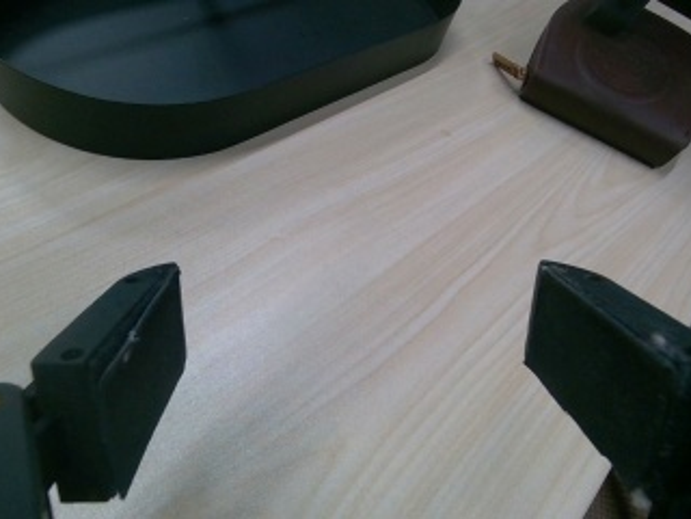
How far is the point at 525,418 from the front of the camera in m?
0.174

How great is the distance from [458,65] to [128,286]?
0.286 m

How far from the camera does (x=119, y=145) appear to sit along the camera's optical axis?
185mm

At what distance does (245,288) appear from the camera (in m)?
0.171

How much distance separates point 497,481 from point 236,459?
8.6cm

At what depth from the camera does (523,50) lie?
350 millimetres

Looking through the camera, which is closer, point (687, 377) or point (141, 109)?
point (687, 377)

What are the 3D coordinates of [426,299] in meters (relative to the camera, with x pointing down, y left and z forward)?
(0.016, -0.032, 0.192)

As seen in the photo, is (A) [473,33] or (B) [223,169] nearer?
(B) [223,169]

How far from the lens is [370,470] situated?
147mm

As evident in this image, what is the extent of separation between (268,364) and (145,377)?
82 millimetres

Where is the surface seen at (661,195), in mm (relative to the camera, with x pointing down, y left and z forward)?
(-37, -183, 286)

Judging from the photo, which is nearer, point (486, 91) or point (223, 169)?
point (223, 169)

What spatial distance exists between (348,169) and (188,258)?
0.090m

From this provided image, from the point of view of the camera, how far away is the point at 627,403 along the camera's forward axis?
0.242 feet

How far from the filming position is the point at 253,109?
20.5cm

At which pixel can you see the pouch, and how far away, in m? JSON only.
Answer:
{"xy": [625, 87], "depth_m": 0.294}

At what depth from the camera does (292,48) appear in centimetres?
26.9
